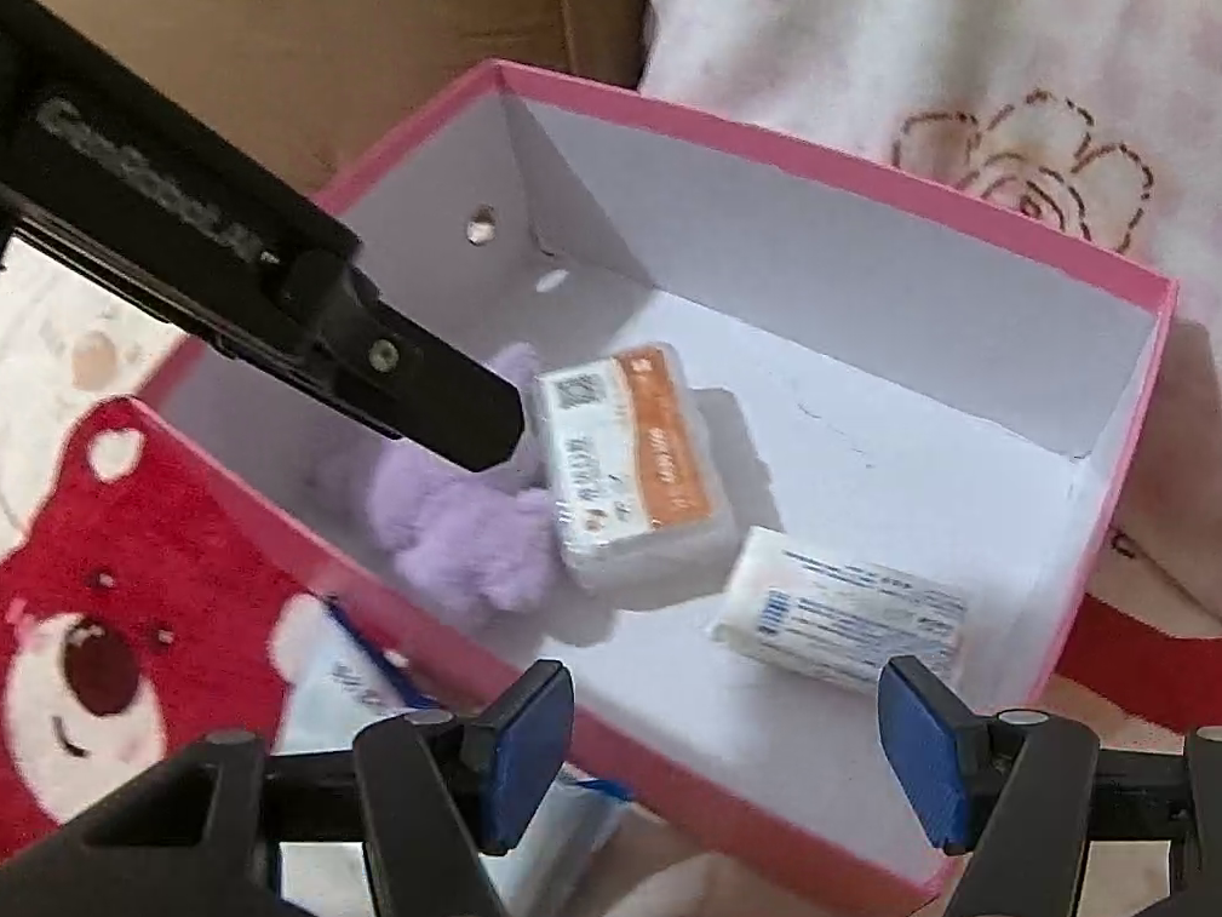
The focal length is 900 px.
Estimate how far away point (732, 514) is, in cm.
34.3
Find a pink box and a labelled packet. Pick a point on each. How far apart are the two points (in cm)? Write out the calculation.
Pink box: at (922, 377), depth ≈ 36.1 cm
Labelled packet: at (814, 612), depth ≈ 29.5 cm
Difference across the image ≈ 9.9 cm
Depth difference = 36.1 - 29.5 = 6.6 cm
Distance = √(difference across the image² + depth difference²) = √(9.9² + 6.6²) = 11.9 cm
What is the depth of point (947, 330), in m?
0.33
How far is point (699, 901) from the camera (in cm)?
26.5
